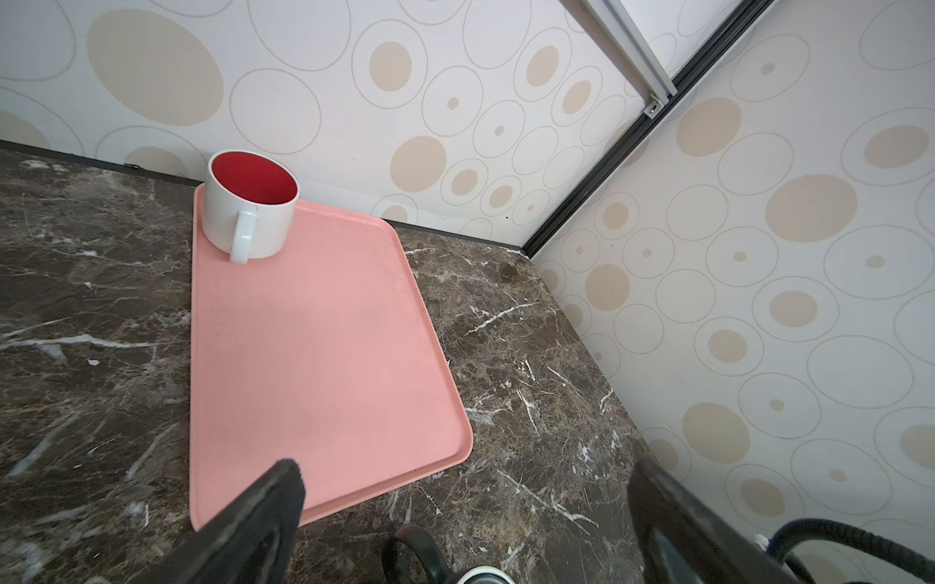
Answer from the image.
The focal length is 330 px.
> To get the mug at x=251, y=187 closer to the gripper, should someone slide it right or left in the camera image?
Right.
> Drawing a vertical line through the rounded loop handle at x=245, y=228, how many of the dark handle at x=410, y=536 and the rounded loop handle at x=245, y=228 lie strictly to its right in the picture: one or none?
One.
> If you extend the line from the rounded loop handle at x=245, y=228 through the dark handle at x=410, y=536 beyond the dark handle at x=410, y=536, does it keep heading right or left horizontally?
Right.
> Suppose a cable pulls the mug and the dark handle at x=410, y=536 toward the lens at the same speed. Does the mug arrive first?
No.
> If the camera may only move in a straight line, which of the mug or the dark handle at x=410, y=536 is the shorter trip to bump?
The dark handle.
